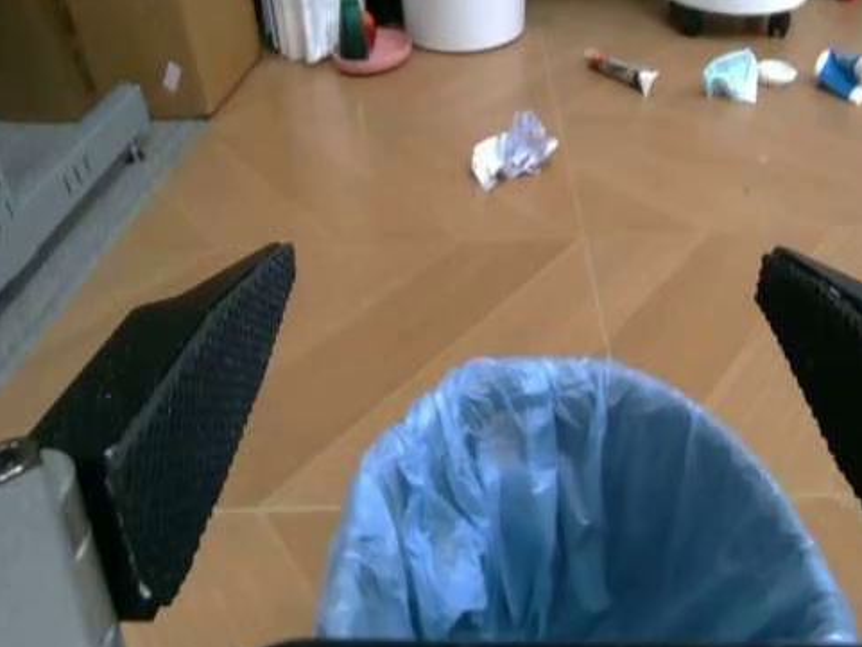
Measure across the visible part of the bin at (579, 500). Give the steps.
Physical size ≈ 22.6 cm
Opposite edges: (347, 502), (786, 499)
Size in the image = sqrt((786 - 347)^2 + (502 - 499)^2) = 439 px
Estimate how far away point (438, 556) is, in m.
0.337
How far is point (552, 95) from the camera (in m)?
1.276
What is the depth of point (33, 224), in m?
0.833
